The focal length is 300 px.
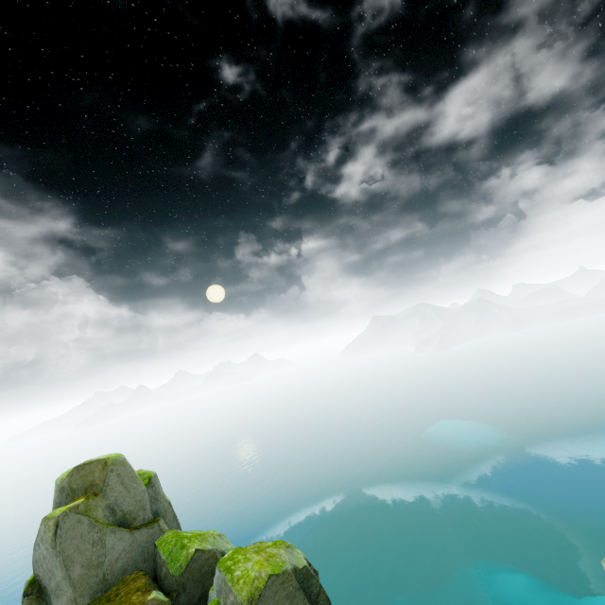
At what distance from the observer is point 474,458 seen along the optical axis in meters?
79.2

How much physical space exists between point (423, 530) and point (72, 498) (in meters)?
73.8

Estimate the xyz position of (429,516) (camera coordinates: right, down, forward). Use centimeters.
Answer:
(2842, 4787, 6762)

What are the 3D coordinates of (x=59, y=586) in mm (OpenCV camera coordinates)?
(-7324, 8547, 9102)

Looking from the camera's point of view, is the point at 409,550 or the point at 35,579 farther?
the point at 409,550

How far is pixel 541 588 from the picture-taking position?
3856cm

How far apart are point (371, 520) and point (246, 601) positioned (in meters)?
78.1

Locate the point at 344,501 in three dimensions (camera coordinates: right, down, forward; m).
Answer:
(10.84, 51.27, 77.94)

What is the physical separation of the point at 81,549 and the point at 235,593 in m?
5.52

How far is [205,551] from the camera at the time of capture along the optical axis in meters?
9.96

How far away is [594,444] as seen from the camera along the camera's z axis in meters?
69.2

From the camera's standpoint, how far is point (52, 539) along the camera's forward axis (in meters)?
9.30

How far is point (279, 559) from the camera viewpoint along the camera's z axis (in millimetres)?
8359

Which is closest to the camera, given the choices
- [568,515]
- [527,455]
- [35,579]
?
[35,579]

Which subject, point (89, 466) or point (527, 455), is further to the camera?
point (527, 455)

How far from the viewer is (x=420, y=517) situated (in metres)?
67.4

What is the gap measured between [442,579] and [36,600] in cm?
5595

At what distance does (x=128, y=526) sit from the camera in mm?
10781

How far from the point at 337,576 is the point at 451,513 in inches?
1091

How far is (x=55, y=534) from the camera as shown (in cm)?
932

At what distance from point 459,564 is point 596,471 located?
40.4 meters

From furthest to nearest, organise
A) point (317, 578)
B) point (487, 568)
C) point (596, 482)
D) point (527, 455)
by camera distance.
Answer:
point (527, 455) > point (596, 482) > point (487, 568) > point (317, 578)

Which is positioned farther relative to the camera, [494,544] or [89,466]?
[494,544]
